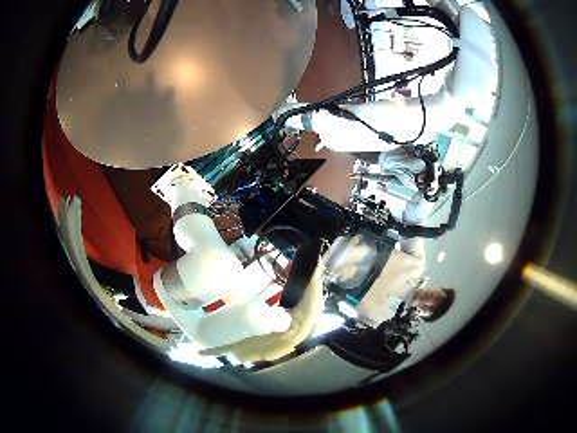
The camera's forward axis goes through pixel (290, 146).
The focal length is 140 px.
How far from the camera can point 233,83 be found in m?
0.301

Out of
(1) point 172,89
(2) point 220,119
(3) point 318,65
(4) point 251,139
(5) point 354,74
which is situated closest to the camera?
(1) point 172,89

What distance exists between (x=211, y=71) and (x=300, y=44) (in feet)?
1.003

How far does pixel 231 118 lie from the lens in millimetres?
326

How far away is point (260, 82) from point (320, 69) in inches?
61.75

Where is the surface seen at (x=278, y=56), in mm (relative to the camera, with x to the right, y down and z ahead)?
(-36, -266, 358)

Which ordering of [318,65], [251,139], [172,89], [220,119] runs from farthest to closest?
1. [318,65]
2. [251,139]
3. [220,119]
4. [172,89]

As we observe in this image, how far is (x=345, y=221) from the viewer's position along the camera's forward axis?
61.2 cm

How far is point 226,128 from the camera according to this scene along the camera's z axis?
324mm

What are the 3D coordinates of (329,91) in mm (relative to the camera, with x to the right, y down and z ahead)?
(554, -805, 1853)

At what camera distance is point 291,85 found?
42.2cm

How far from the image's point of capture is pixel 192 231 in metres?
0.189

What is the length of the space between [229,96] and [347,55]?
2.468 m

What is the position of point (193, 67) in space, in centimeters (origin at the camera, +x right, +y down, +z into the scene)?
(-20.8, -16.9, 22.6)

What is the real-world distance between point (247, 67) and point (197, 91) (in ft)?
0.456

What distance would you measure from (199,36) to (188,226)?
1.286 ft

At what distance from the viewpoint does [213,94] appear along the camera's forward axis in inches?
10.91

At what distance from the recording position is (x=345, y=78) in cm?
208.3

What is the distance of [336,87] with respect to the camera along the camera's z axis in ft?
6.421

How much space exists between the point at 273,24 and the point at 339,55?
2034mm

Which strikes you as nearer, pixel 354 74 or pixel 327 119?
pixel 327 119

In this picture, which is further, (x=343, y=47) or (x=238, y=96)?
(x=343, y=47)

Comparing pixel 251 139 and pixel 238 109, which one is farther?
pixel 251 139
